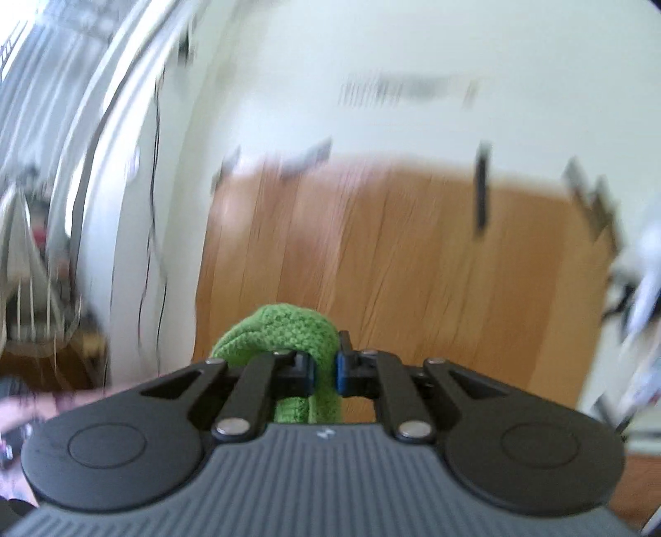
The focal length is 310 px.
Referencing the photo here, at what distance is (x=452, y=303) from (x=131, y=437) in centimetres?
52.3

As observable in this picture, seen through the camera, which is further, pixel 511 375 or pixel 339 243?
pixel 339 243

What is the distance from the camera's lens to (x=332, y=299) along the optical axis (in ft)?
2.034

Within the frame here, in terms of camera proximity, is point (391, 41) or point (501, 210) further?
point (391, 41)

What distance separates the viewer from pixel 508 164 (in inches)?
19.67

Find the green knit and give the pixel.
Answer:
(285, 326)

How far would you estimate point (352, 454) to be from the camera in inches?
1.99

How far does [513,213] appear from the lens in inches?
17.98

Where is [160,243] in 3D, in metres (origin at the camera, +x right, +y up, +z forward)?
(-0.559, 0.106, 0.889)

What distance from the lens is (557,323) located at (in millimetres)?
412

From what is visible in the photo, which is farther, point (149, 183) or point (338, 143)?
point (149, 183)

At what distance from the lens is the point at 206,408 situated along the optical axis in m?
0.069

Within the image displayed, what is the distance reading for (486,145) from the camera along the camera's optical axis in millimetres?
519

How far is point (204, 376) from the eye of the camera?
78mm

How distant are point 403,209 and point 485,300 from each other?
0.734 ft

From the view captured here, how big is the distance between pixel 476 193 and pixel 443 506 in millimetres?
542

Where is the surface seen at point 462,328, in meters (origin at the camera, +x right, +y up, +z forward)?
(0.224, -0.090, 0.495)

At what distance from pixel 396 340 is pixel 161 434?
0.530 metres
